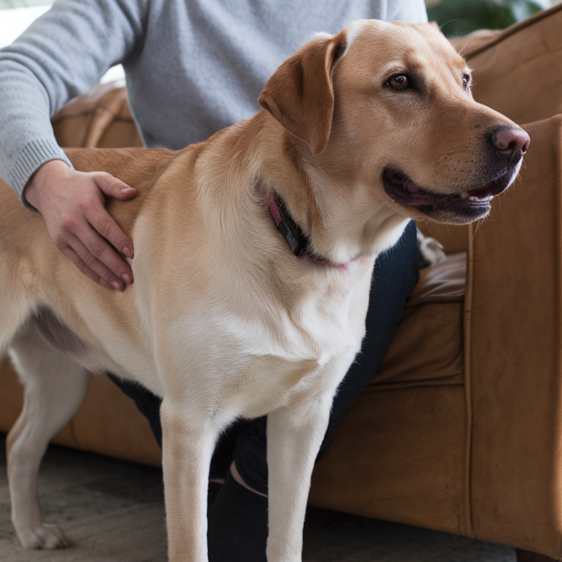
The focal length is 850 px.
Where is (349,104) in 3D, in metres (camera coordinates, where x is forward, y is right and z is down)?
(1.17, 0.09, -0.24)

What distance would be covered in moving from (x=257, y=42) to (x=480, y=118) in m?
0.69

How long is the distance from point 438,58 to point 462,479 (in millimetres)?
726

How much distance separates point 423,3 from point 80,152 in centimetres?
83

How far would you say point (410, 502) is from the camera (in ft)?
5.11

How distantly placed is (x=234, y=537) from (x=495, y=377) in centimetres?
54

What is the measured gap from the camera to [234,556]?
59.0 inches

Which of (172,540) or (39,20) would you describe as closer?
(172,540)

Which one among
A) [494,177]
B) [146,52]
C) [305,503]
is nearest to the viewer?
[494,177]

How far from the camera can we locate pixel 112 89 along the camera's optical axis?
2727 millimetres

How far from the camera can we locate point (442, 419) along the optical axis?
4.96 ft

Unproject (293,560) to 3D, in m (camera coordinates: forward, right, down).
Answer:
(1.37, 0.02, 0.45)

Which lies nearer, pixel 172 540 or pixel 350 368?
pixel 172 540

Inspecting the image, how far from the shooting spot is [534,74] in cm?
176

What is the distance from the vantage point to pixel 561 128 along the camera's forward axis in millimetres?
1357

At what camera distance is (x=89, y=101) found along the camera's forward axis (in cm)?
273

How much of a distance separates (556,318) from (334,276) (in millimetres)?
387

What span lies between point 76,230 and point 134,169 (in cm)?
17

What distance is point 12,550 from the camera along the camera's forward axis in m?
1.68

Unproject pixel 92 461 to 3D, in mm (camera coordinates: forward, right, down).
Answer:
(2421, -543, 521)

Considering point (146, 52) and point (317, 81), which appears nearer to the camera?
point (317, 81)

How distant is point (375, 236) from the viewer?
1.24 m

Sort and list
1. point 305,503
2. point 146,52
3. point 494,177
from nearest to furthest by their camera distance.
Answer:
point 494,177, point 305,503, point 146,52
